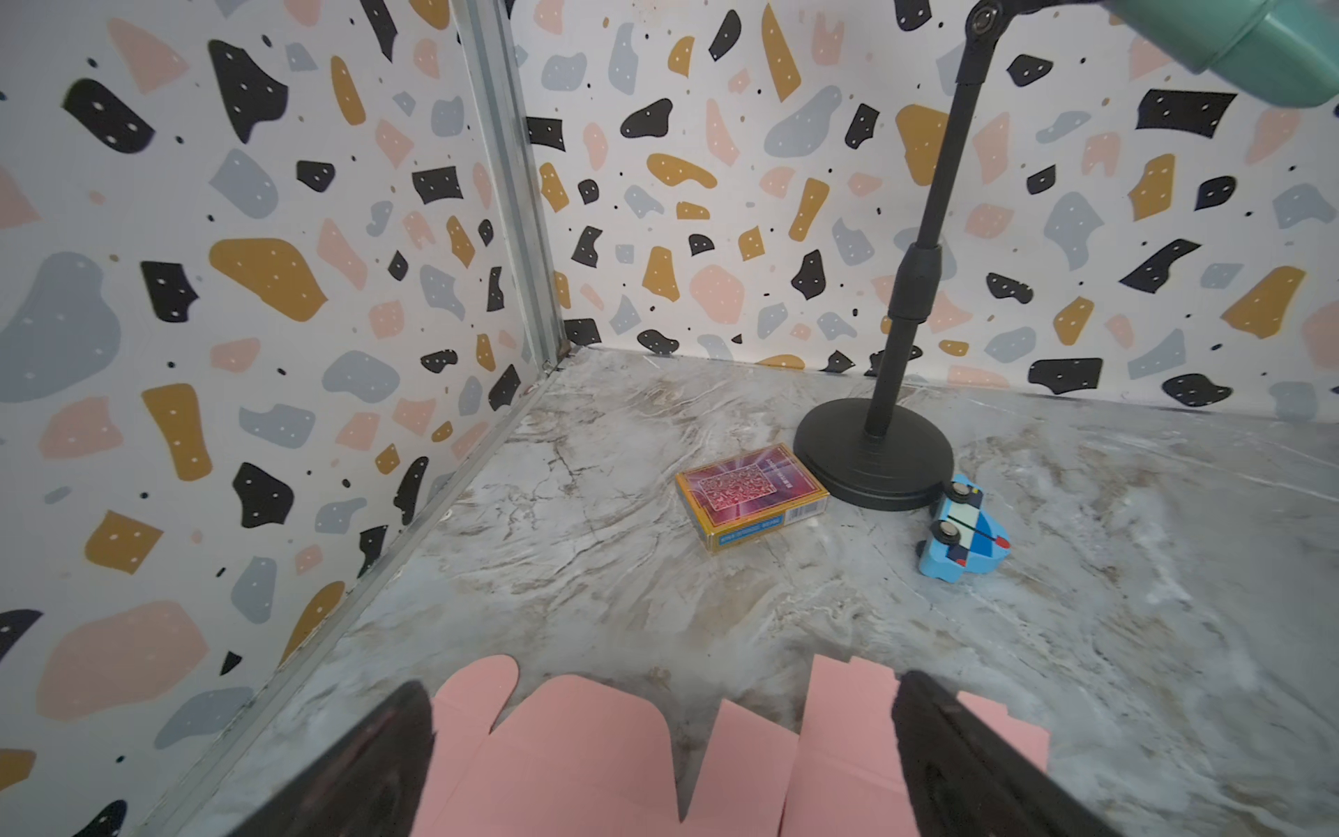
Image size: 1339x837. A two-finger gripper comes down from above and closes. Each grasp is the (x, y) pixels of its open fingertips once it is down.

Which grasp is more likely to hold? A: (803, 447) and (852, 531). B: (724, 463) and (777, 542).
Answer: B

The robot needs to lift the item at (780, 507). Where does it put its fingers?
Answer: [[662, 481], [743, 561]]

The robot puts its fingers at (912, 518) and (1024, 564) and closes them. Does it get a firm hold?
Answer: Yes

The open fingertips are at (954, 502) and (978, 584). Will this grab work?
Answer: No

